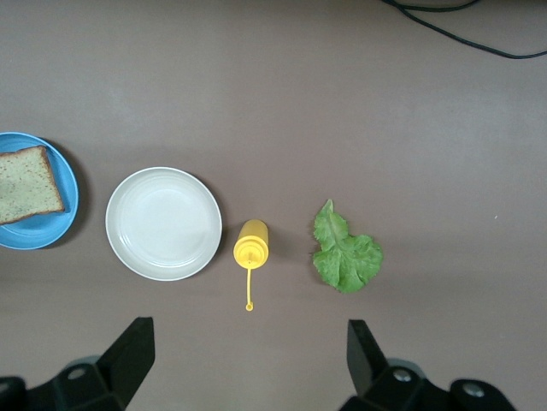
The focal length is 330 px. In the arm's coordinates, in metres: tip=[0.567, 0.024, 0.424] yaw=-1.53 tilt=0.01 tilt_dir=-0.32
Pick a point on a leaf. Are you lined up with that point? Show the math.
Leaf: pixel (348, 260)
Going straight down, the gripper lands at: (266, 214)
Error right in the picture ≈ 0.143 m
Error up in the picture ≈ -0.085 m
Picture right, in the arm's axes = (cos(yaw), sin(yaw)) = (cos(-1.53), sin(-1.53)) = (0.041, -0.999)
Picture up, in the arm's axes = (-sin(yaw), cos(yaw)) = (0.999, 0.041)
Move = error right × picture right + error up × picture up = 0.143 × (0.041, -0.999) + (-0.085) × (0.999, 0.041) = (-0.079, -0.146) m
Target = tip + move = (0.567, 0.024) + (-0.079, -0.146) = (0.488, -0.122) m
Length of the move = √((-0.079)² + (-0.146)²) = 0.166 m
Lined up (within 0.02 m)? 0.166 ≥ 0.02, so no
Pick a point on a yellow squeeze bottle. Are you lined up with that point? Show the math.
Yellow squeeze bottle: pixel (251, 244)
Going straight down, the gripper lands at: (266, 214)
Error right in the picture ≈ -0.019 m
Error up in the picture ≈ -0.021 m
Picture right, in the arm's axes = (cos(yaw), sin(yaw)) = (cos(-1.53), sin(-1.53)) = (0.041, -0.999)
Picture up, in the arm's axes = (-sin(yaw), cos(yaw)) = (0.999, 0.041)
Move = error right × picture right + error up × picture up = -0.019 × (0.041, -0.999) + (-0.021) × (0.999, 0.041) = (-0.022, 0.018) m
Target = tip + move = (0.567, 0.024) + (-0.022, 0.018) = (0.545, 0.042) m
Length of the move = √((-0.022)² + 0.018²) = 0.028 m
Lined up (within 0.02 m)? 0.028 ≥ 0.02, so no
